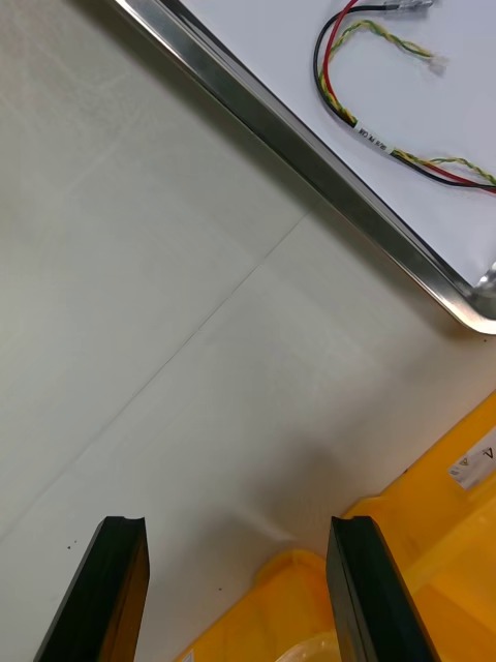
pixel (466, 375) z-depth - 26.4 centimeters.
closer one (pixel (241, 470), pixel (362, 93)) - Pixel (362, 93).
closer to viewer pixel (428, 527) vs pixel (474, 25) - Pixel (474, 25).
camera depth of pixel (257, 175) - 21.2 centimeters.
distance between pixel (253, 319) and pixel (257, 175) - 7.8 centimeters.
